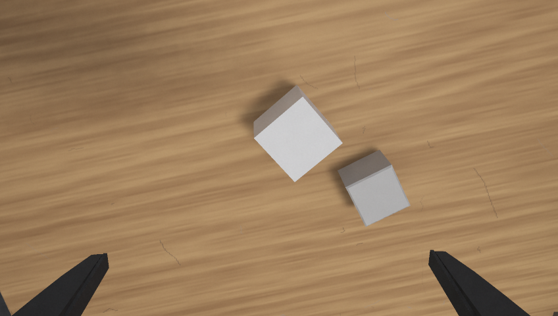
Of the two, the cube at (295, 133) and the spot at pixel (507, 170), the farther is the spot at pixel (507, 170).
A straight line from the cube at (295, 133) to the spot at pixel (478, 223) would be 6.9 inches long.
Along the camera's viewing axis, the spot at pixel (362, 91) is 12.9 inches out.
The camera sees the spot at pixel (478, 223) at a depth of 14.5 inches.
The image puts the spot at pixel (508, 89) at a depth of 13.1 inches.
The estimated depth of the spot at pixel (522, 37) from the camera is 12.7 inches.
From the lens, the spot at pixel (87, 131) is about 12.9 inches away.
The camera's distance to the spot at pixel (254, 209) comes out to 13.9 inches.
